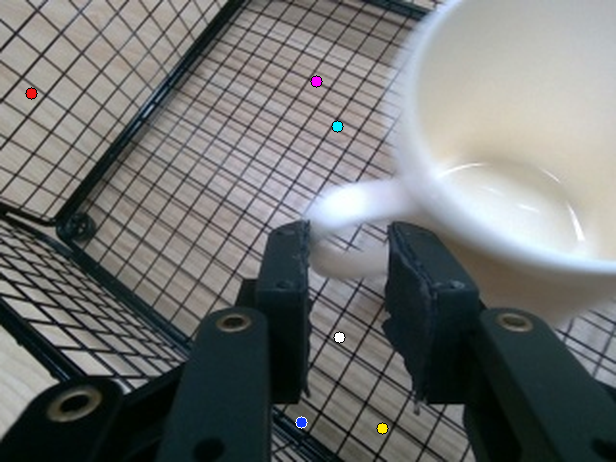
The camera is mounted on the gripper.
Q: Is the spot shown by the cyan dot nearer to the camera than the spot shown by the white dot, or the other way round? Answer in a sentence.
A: The nearer one is the spot shown by the white dot.
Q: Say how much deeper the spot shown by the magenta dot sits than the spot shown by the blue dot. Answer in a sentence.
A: The spot shown by the magenta dot is 5.4 cm farther back.
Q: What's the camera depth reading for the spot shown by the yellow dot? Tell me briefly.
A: Somewhere near 16.3 cm.
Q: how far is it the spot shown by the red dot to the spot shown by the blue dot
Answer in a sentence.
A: It's about 25.8 cm.
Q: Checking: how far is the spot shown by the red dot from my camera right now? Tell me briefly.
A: 26.6 cm.
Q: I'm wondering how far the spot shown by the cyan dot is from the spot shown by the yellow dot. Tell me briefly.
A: Roughly 14.0 cm in a straight line.
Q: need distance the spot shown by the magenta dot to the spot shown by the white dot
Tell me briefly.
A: Roughly 13.4 cm in a straight line.
